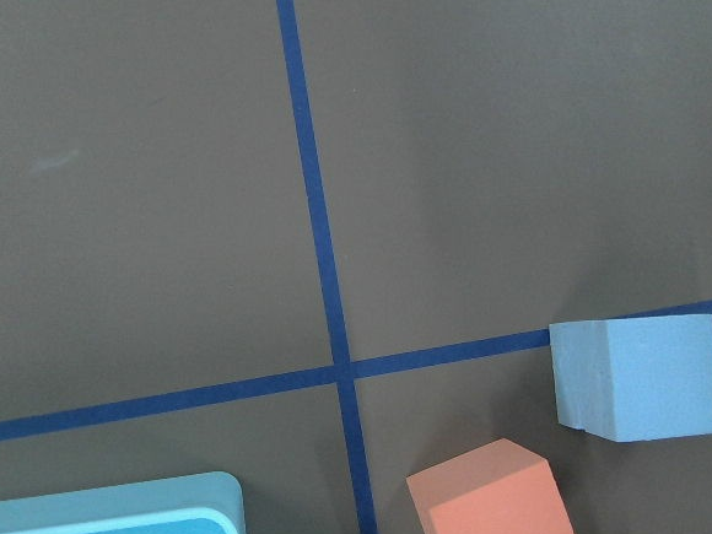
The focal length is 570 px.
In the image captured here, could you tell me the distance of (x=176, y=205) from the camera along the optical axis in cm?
32.2

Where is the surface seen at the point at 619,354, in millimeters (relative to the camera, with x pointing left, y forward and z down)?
(-129, 280, 43)

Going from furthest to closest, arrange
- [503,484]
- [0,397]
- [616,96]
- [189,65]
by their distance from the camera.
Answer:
[616,96]
[189,65]
[0,397]
[503,484]

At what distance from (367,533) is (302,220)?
18.0cm

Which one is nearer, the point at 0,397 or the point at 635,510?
the point at 0,397

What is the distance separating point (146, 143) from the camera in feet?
1.06

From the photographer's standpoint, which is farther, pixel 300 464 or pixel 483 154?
pixel 483 154

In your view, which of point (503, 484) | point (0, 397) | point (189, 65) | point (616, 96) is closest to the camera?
point (503, 484)

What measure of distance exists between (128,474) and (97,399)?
44 mm

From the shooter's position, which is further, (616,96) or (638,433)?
(616,96)

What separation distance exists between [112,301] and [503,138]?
24.7 cm

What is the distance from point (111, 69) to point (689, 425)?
14.26 inches

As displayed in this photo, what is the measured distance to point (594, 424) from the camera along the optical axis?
0.29 meters

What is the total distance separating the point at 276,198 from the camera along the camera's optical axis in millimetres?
329

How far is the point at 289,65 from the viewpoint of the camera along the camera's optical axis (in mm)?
338

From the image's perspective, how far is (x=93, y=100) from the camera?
12.73 inches

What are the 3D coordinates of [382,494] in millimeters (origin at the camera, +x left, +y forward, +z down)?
(-15, 318, 128)

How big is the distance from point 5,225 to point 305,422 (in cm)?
19.7

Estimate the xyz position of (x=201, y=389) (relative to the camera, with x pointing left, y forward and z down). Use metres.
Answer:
(0.085, 0.313, 0.068)

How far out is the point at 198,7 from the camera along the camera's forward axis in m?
0.34

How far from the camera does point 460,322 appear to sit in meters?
0.33

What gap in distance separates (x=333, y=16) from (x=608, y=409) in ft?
0.88

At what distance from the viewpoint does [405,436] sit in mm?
323
